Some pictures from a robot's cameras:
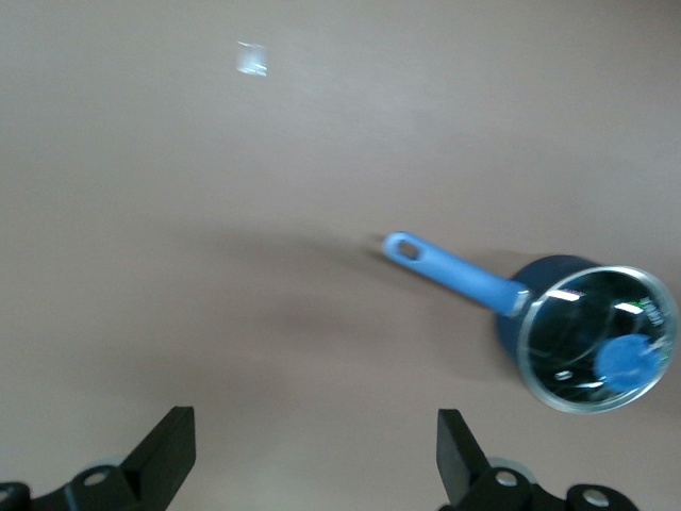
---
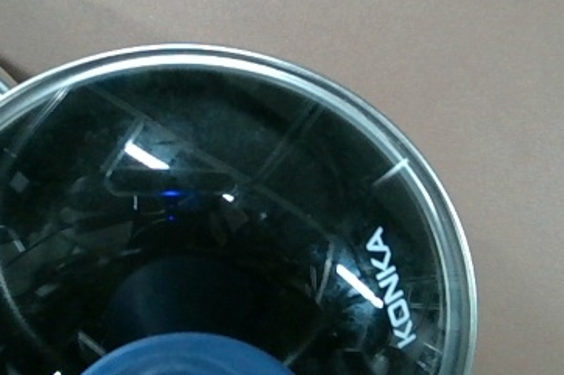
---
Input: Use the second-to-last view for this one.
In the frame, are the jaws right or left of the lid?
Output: left
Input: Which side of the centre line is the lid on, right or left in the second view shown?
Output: left
